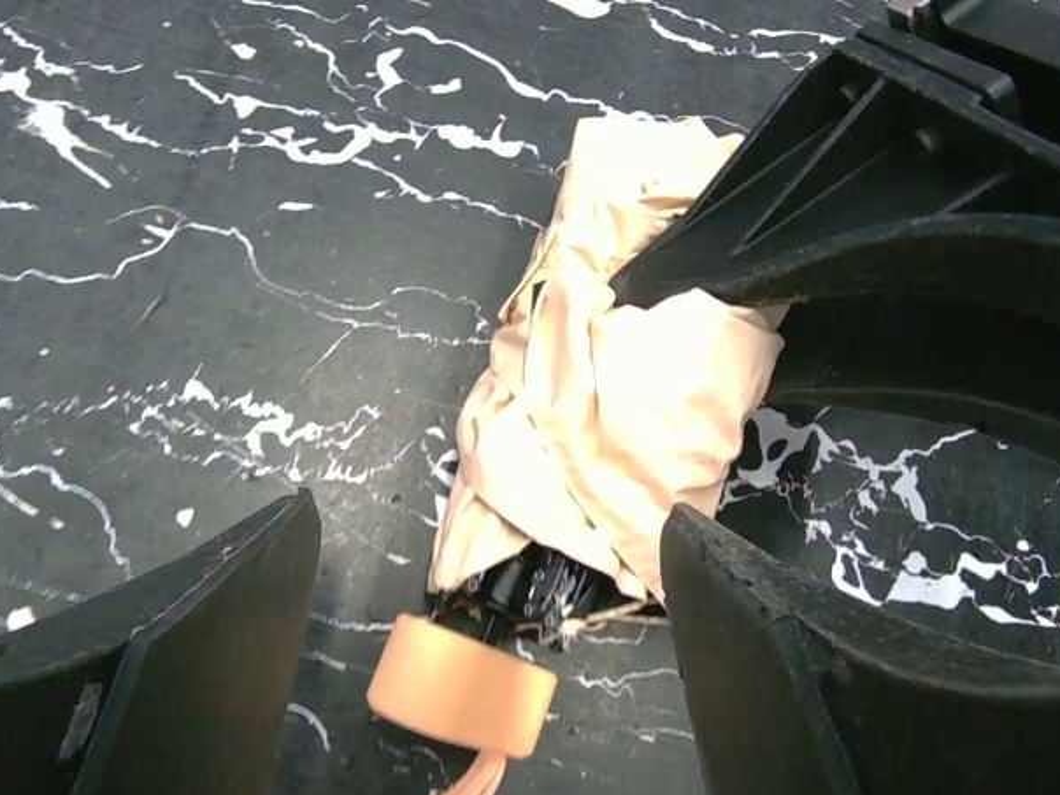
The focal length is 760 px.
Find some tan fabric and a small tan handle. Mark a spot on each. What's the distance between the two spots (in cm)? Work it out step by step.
Tan fabric: at (615, 395), depth ≈ 17.8 cm
Small tan handle: at (455, 688), depth ≈ 17.7 cm
Difference across the image ≈ 7.8 cm
Depth difference = 17.8 − 17.7 = 0.1 cm
Total distance = √(difference across the image² + depth difference²) = √(7.8² + 0.1²) = 7.8 cm
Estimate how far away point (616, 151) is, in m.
0.214
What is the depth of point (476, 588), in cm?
18.7
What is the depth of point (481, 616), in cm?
19.8
